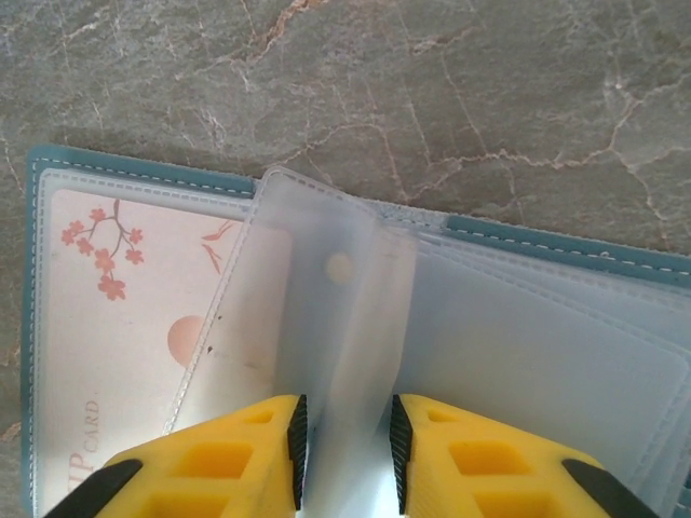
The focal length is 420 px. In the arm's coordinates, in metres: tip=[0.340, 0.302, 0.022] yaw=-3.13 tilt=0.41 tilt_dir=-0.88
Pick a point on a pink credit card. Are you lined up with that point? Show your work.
Pink credit card: at (98, 313)
Spot straight below the gripper: (351, 414)
Error right in the image: about -0.059 m
Error up in the image: about 0.022 m
Image right, in the arm's axes = (cos(yaw), sin(yaw)) = (cos(-3.13), sin(-3.13)) = (-1.000, -0.012)
Image up, in the arm's axes = (-sin(yaw), cos(yaw)) = (0.012, -1.000)
Move = error right * image right + error up * image up = -0.059 * (-1.000, -0.012) + 0.022 * (0.012, -1.000) = (0.059, -0.021) m
Target = tip + move = (0.340, 0.302) + (0.059, -0.021) = (0.399, 0.281) m
Length of the move = sqrt(0.059^2 + (-0.021)^2) = 0.063 m
Lined up (within 0.02 m)? 0.063 >= 0.02, so no
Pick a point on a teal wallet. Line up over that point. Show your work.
Teal wallet: at (561, 246)
Spot straight below the gripper: (351, 414)
Error right in the image: about 0.040 m
Error up in the image: about 0.039 m
Image right, in the arm's axes = (cos(yaw), sin(yaw)) = (cos(-3.13), sin(-3.13)) = (-1.000, -0.012)
Image up, in the arm's axes = (-sin(yaw), cos(yaw)) = (0.012, -1.000)
Move = error right * image right + error up * image up = 0.040 * (-1.000, -0.012) + 0.039 * (0.012, -1.000) = (-0.040, -0.039) m
Target = tip + move = (0.340, 0.302) + (-0.040, -0.039) = (0.300, 0.263) m
Length of the move = sqrt((-0.040)^2 + (-0.039)^2) = 0.056 m
Lined up already (within 0.02 m)? 0.056 >= 0.02, so no
